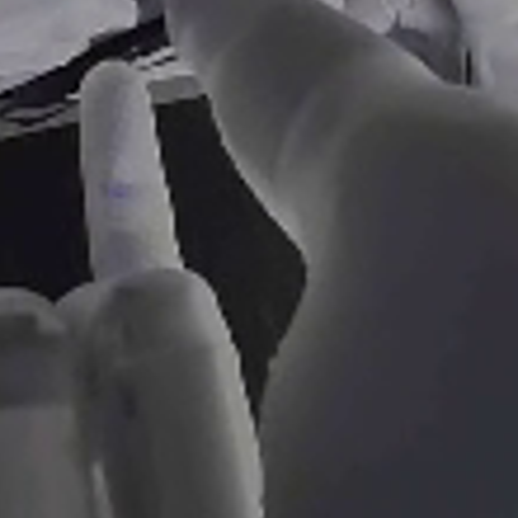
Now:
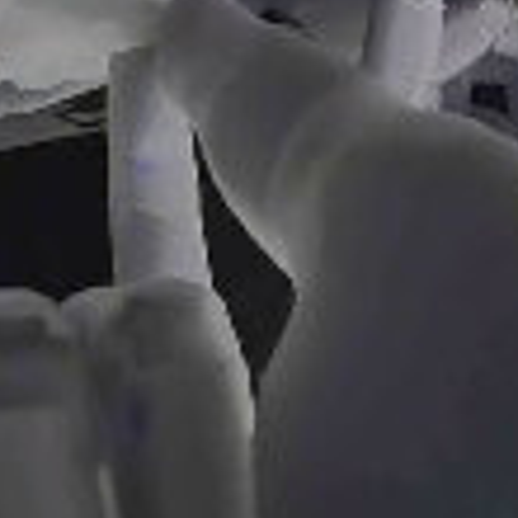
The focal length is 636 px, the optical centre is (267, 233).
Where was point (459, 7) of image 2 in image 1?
out of view
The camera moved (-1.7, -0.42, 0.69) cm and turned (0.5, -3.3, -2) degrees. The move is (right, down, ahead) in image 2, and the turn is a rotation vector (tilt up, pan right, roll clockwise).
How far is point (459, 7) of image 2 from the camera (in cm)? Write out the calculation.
Match in image 1: out of view, so can't triangulate
Depth ≈ 19.5 cm
